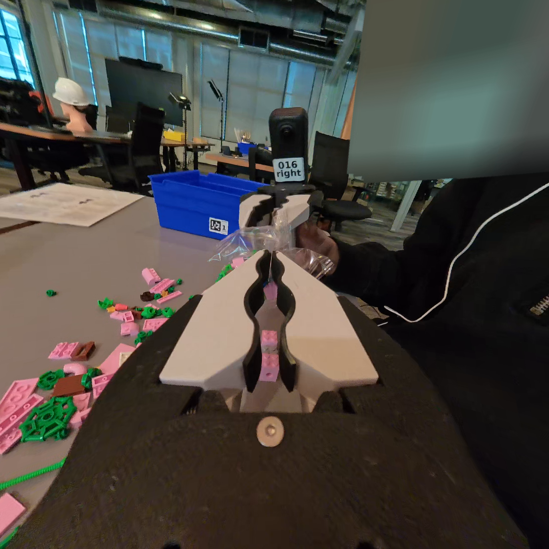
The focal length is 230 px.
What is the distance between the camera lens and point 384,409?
5.8 centimetres

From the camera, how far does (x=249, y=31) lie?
490.6cm

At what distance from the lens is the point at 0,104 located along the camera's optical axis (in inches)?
65.58

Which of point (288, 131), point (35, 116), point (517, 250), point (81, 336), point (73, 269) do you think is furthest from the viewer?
point (35, 116)

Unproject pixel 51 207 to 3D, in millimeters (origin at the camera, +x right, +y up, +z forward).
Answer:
(-474, 143, 489)

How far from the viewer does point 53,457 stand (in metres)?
0.15

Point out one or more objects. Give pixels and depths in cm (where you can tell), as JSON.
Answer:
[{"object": "blue bin", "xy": [190, 202], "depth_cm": 45.6}, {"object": "paper sheet", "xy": [65, 202], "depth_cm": 52.7}, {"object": "grey table", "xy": [89, 261], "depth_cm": 34.3}, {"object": "clear plastic bag", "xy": [252, 237]}]

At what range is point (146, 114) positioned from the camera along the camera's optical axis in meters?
1.81

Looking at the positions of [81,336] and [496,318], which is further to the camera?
[81,336]

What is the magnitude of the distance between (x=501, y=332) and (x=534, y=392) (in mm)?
47

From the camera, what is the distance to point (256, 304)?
0.10 metres

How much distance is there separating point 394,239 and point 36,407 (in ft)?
12.71

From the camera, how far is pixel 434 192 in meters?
4.49

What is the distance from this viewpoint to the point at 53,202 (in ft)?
1.69

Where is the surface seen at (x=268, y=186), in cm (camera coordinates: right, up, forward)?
(-0.8, 11.3, 29.7)

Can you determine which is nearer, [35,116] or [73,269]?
[73,269]

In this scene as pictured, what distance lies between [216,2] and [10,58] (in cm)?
433.4

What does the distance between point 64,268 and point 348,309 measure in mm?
390
